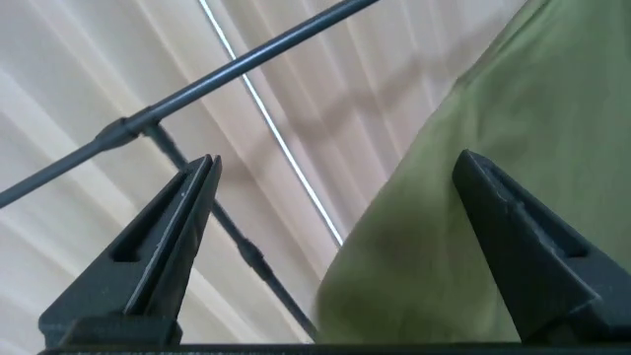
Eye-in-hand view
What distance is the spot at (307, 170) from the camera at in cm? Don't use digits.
seventy-two centimetres
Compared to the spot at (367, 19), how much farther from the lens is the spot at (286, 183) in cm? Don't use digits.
thirteen centimetres
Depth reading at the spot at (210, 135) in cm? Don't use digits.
sixty-four centimetres
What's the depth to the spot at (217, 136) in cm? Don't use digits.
sixty-four centimetres
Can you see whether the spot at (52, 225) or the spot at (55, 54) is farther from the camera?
the spot at (52, 225)
